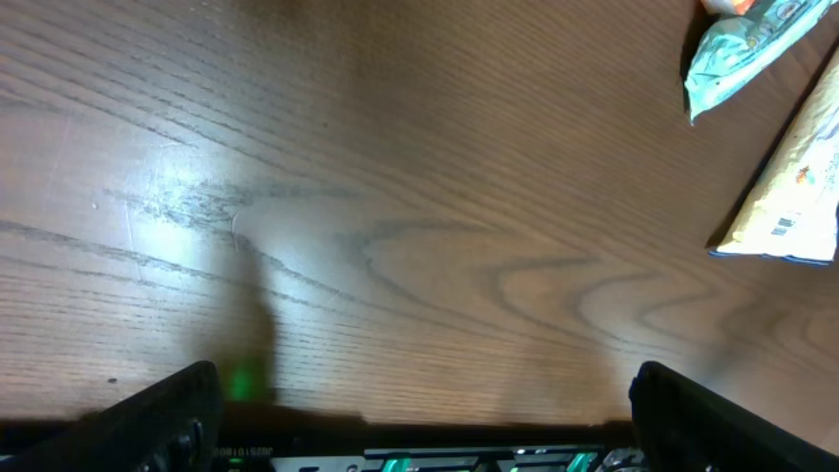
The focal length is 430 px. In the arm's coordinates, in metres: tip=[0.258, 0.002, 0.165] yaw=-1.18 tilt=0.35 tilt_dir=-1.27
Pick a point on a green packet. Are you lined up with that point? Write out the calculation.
Green packet: pixel (747, 39)
Spot straight below the gripper: (313, 157)
Offset right in the image ≈ 0.276 m
Offset up in the image ≈ 0.060 m
Image right, in the arm's axes = (cos(yaw), sin(yaw)) = (cos(-1.18), sin(-1.18)) = (0.381, -0.925)
Image up, in the arm's axes = (-sin(yaw), cos(yaw)) = (0.925, 0.381)
Move = offset right × image right + offset up × image up = 0.276 × (0.381, -0.925) + 0.060 × (0.925, 0.381) = (0.161, -0.232) m
New position = tip + move = (0.258, 0.002) + (0.161, -0.232) = (0.419, -0.230) m
Length of the move = √(0.161² + (-0.232)²) = 0.282 m
Lined up (within 0.02 m)? 0.282 ≥ 0.02, so no
